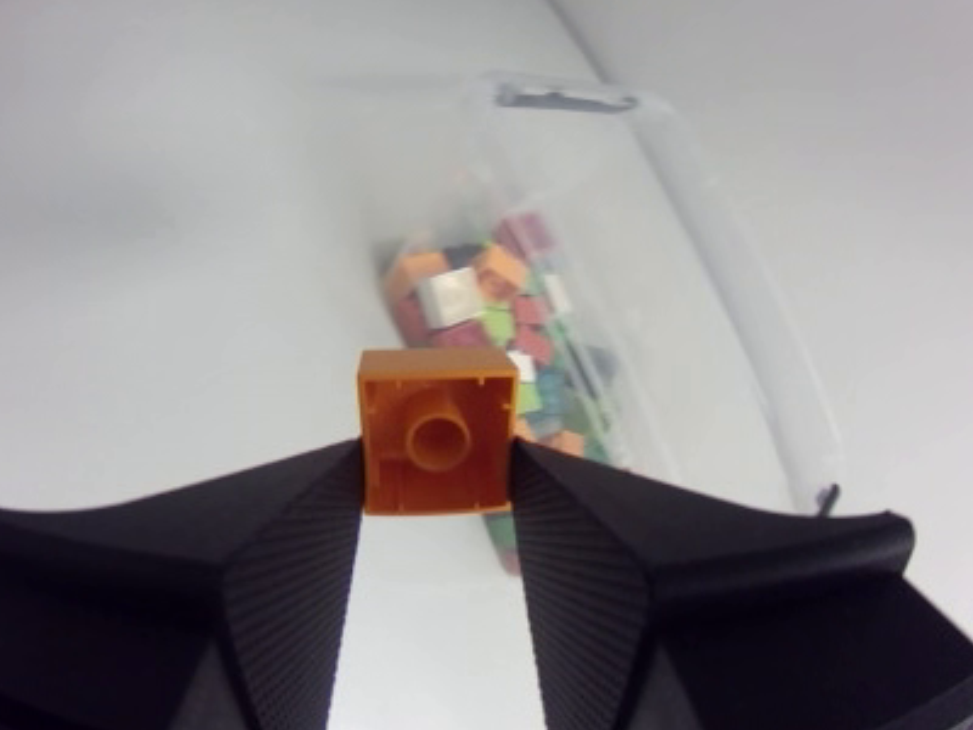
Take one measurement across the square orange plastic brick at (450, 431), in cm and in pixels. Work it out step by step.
Physical span ~ 3.0 cm
Edge pixels: (363, 431), (509, 431)
Apparent span = 509 - 363 = 146 px
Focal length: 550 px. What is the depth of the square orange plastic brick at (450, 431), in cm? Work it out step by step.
Depth = focal length * physical span / apparent span = 550 * 3.0 / 146 = 11.3 cm
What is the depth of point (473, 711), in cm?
28.1
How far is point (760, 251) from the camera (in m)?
0.565
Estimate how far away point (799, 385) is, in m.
0.542
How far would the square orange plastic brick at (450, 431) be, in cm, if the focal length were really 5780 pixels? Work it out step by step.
Depth = focal length * physical span / apparent span = 5780 * 3.0 / 146 = 118.8 cm
